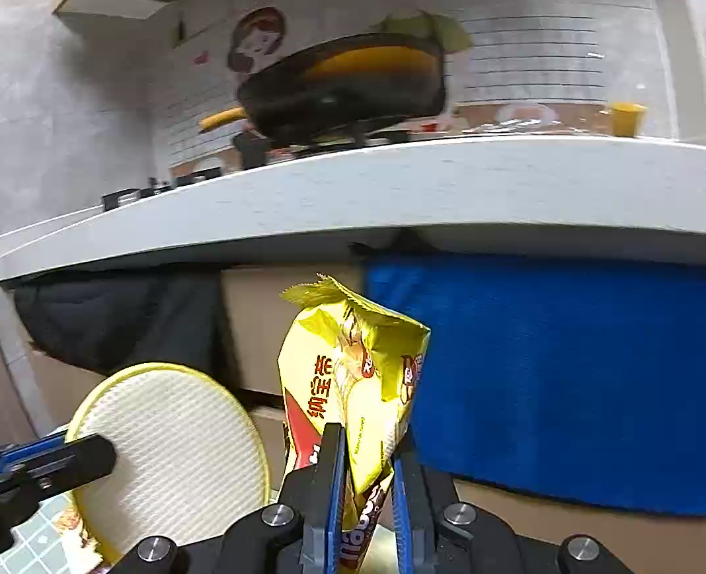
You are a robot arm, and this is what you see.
- pixel x=293, y=400 camera distance: 13.6 cm
- pixel x=675, y=334 to pixel x=106, y=505 straight line: 34.7 cm
- pixel x=595, y=54 vs pixel x=671, y=450 closest: Pixel x=671, y=450
- pixel x=482, y=281 depth: 26.5 cm
- depth of pixel x=43, y=130: 78.4 cm
- camera depth of pixel x=106, y=505: 14.6 cm
